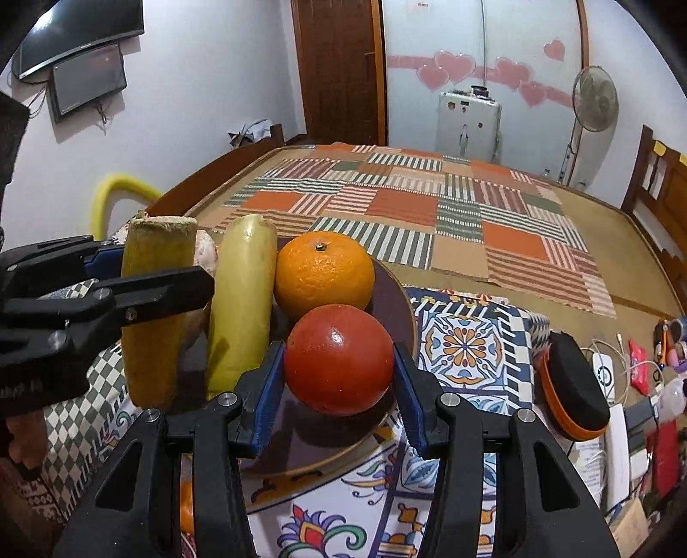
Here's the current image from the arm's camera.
Q1. Could you estimate how far the tomato @ (339, 359) is from the camera? Give it in centimetres. Round it.
A1. 9

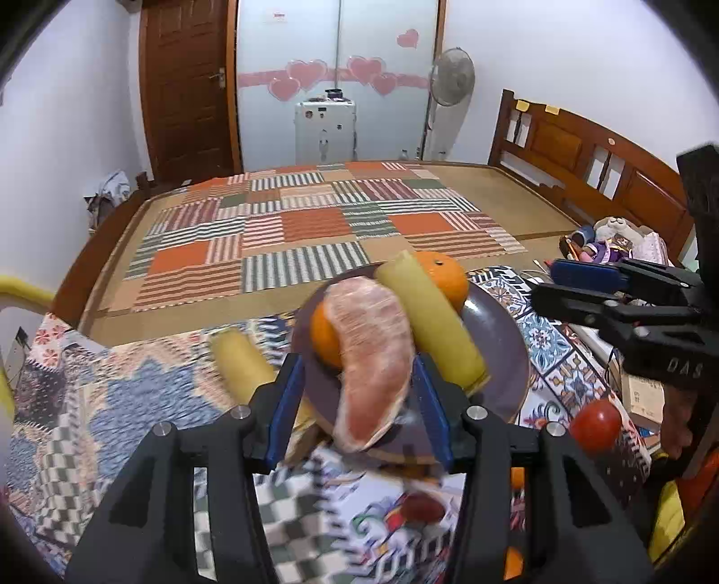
Q2. Could you estimate how far the dark purple plate @ (503, 355) is from the camera? Give it in centimetres. Round it.
A2. 21

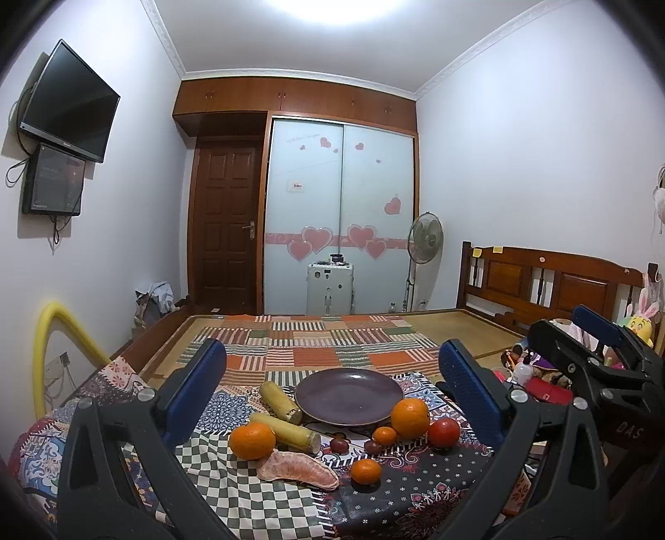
Q3. Could you estimate how far the red tomato @ (444, 432) is from the camera? Give it in centimetres. Round it.
A3. 28

